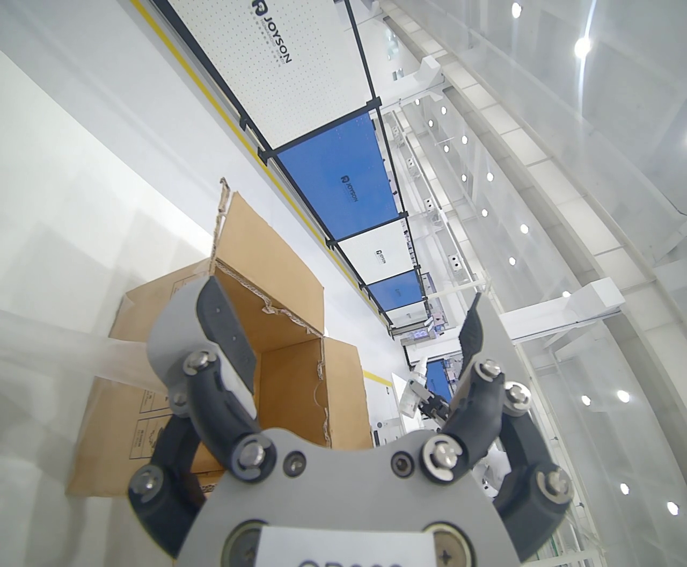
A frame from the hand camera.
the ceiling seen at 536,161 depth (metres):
6.966
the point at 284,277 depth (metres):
0.446
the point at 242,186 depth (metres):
1.895
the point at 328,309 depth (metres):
2.881
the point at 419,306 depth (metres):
5.660
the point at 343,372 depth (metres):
0.553
